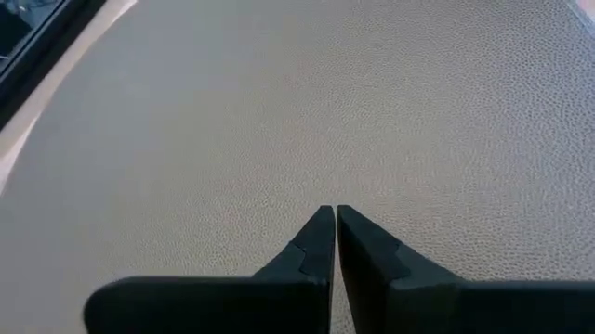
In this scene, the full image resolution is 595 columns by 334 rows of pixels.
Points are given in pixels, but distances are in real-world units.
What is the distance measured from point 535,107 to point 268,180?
123 millimetres

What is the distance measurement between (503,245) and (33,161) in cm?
31.5

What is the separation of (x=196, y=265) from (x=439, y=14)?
185mm

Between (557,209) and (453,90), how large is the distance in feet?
0.211

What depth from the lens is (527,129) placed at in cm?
12.0

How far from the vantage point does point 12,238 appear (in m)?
0.212

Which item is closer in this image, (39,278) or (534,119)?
(534,119)

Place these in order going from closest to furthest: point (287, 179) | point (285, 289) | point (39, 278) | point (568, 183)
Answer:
point (285, 289)
point (568, 183)
point (287, 179)
point (39, 278)

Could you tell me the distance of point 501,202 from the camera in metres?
0.113

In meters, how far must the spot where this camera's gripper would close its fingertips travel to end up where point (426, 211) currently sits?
0.043

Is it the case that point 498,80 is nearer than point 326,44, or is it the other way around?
point 498,80

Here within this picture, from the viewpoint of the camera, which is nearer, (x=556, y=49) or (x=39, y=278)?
(x=556, y=49)

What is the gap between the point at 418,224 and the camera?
122 millimetres

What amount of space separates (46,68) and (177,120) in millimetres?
187

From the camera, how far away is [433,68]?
0.487 ft

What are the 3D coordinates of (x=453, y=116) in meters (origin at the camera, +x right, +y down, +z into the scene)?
(0.069, -0.024, 0.134)

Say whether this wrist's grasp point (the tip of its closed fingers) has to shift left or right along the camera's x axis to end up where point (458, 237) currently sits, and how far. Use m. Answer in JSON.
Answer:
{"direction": "right", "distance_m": 0.051}

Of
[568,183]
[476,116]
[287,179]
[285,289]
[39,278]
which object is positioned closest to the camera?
[285,289]

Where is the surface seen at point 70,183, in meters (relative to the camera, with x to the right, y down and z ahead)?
(-0.164, 0.009, 0.213)

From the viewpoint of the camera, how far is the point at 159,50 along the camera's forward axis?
0.232 metres

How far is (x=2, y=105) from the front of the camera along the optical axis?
0.884 ft

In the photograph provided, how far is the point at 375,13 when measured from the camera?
17.5cm

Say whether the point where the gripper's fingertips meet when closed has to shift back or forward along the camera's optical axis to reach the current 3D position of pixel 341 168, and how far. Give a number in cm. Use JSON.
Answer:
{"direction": "forward", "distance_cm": 3.4}

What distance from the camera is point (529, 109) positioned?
12.2cm

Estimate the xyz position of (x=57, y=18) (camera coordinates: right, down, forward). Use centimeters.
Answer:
(-22.6, -14.2, 27.7)

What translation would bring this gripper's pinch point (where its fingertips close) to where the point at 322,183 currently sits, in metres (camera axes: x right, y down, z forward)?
(0.000, -0.013, 0.035)
